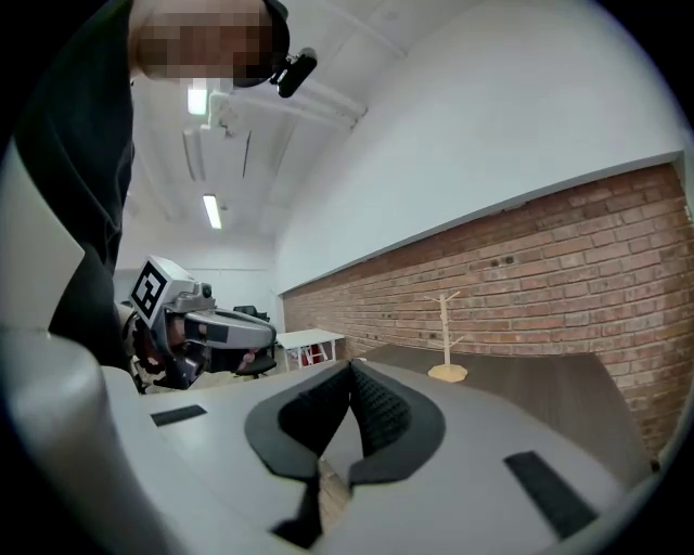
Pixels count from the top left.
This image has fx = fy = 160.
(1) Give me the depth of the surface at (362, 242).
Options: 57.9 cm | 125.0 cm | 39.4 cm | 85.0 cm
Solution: 125.0 cm
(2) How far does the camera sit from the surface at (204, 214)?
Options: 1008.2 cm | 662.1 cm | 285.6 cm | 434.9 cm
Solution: 285.6 cm
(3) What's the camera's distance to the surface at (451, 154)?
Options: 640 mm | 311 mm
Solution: 640 mm
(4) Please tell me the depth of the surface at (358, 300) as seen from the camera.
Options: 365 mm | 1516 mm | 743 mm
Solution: 1516 mm
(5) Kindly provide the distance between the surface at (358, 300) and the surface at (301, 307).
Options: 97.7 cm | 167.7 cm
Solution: 167.7 cm
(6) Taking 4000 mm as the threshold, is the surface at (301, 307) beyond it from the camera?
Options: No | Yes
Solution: No
